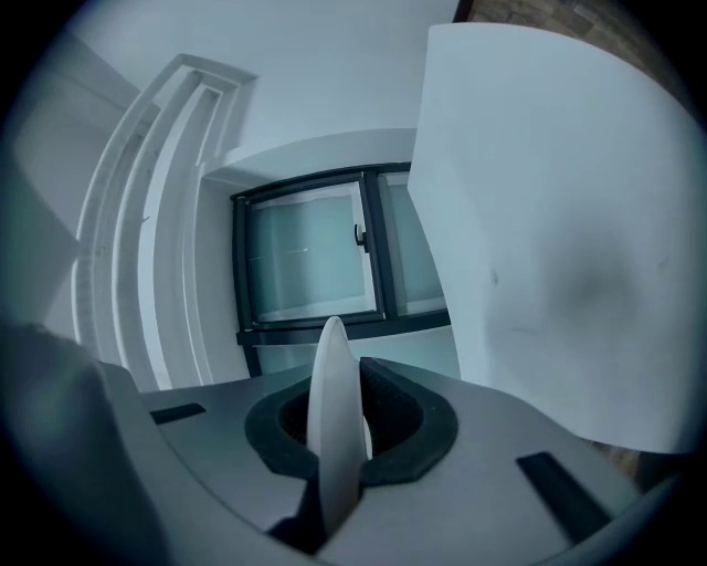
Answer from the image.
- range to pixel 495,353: 256 mm
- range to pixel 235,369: 779 mm
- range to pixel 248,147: 580 mm
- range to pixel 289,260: 907 mm
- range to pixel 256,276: 914 mm
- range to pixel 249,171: 673 mm
